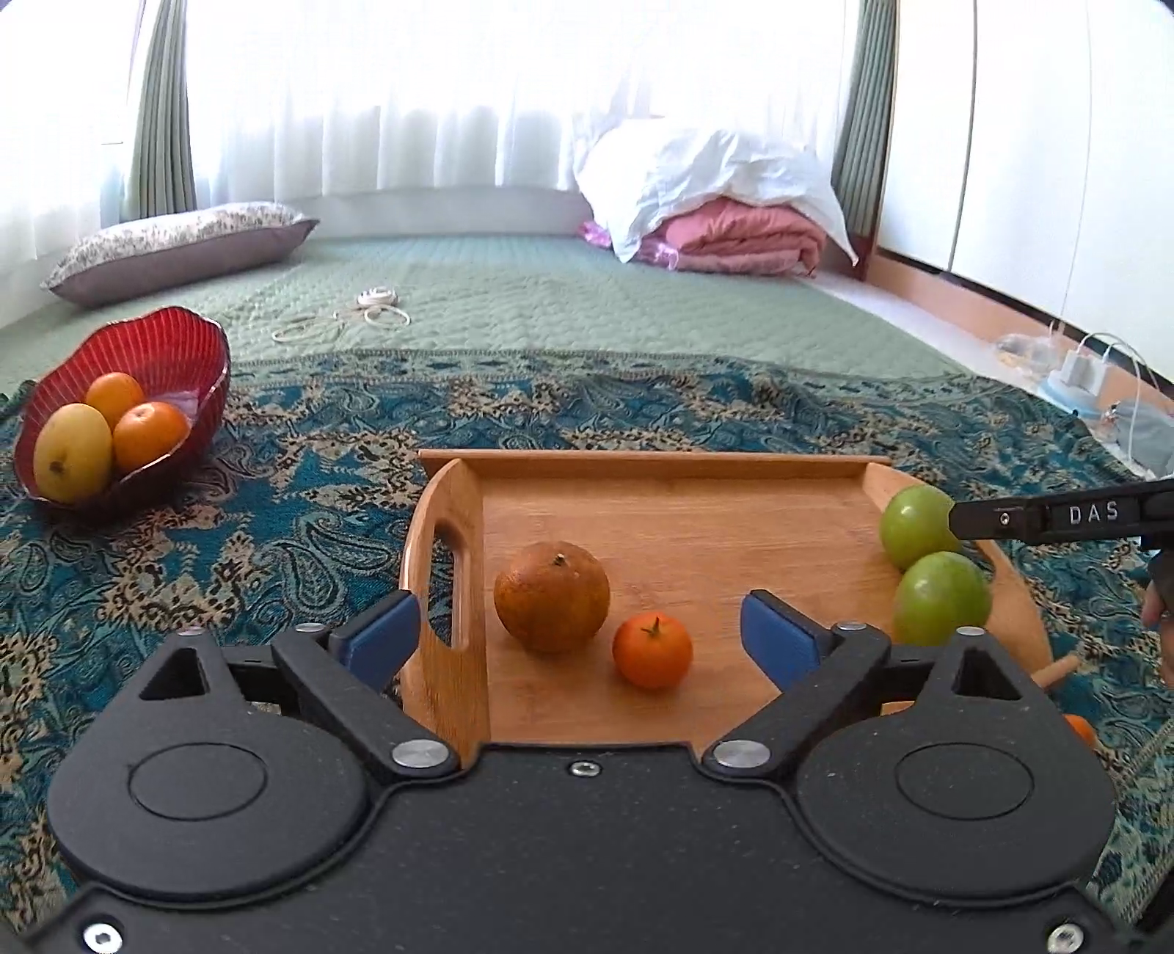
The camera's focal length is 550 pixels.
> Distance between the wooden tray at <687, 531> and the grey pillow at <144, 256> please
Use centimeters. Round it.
123 centimetres
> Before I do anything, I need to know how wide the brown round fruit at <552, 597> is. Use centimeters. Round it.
5 centimetres
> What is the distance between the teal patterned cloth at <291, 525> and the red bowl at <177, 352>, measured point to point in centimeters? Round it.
25 centimetres
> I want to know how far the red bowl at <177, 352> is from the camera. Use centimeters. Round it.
39 centimetres
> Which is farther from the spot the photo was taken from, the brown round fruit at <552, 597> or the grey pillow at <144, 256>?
the grey pillow
